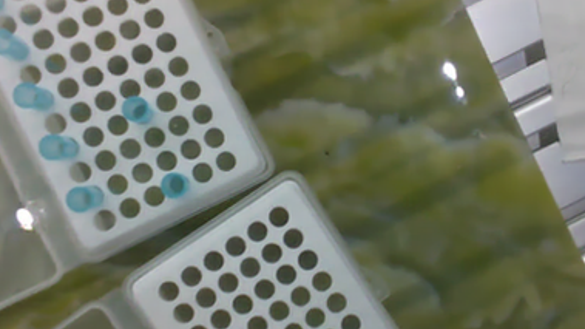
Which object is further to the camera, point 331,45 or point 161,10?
point 331,45

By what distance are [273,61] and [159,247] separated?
106 millimetres

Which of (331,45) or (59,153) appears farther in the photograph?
(331,45)

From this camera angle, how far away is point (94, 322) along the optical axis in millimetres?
334

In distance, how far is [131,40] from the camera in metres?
0.282

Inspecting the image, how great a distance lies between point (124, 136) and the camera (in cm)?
28.3

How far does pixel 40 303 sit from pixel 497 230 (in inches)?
8.79

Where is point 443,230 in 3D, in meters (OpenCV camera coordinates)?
(0.075, 0.033, 0.343)

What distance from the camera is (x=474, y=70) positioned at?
1.133ft

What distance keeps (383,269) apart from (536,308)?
0.261ft

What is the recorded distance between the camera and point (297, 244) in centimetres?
29.1

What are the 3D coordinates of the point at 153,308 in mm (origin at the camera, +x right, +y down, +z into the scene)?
(-55, 57, 279)

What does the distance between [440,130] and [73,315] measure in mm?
198

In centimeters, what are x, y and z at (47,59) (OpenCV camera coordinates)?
(-9.7, -4.1, 28.1)

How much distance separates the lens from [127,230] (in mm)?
284

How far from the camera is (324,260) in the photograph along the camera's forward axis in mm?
285

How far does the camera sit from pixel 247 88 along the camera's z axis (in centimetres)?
34.0

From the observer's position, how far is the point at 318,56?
1.121ft

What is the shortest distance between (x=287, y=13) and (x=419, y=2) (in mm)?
65

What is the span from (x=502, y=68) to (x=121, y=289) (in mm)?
216
